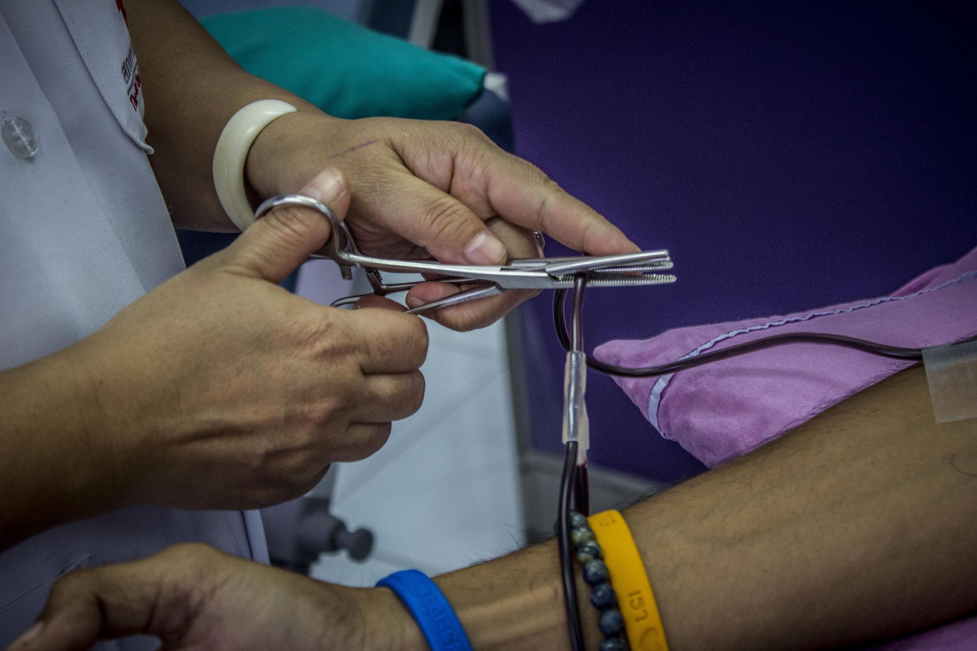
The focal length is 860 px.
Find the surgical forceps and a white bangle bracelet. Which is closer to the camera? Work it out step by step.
Surgical forceps: at (480, 273), depth ≈ 35.4 cm
White bangle bracelet: at (238, 155), depth ≈ 39.9 cm
Depths: 35.4 < 39.9
Closer to the camera: surgical forceps
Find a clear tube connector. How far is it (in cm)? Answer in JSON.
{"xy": [575, 402], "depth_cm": 31.5}
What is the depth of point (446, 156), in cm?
38.8
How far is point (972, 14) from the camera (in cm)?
44.7
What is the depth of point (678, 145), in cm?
57.3
